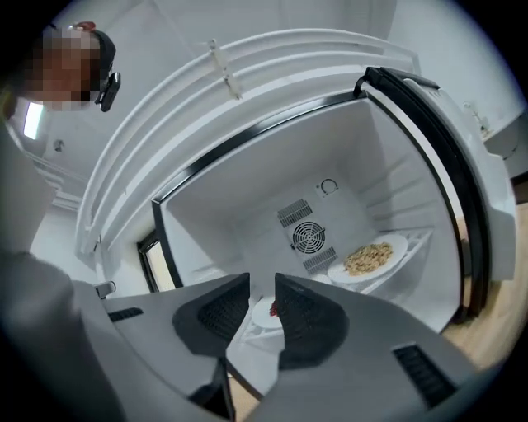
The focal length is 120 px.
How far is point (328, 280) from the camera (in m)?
0.202
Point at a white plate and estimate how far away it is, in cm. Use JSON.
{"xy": [338, 273], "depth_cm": 20.5}
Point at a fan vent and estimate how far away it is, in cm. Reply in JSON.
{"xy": [308, 235], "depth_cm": 30.5}
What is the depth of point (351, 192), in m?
0.297
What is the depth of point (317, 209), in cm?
31.3
